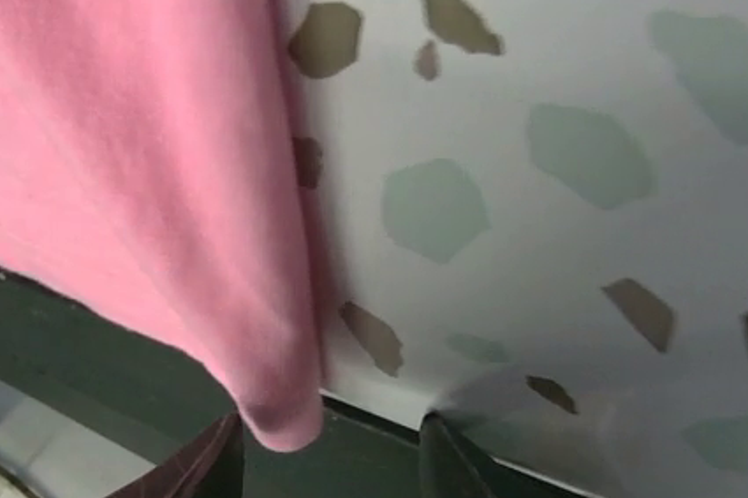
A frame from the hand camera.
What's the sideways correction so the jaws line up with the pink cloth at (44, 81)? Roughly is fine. About 0.04 m left.
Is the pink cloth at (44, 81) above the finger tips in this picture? Yes.
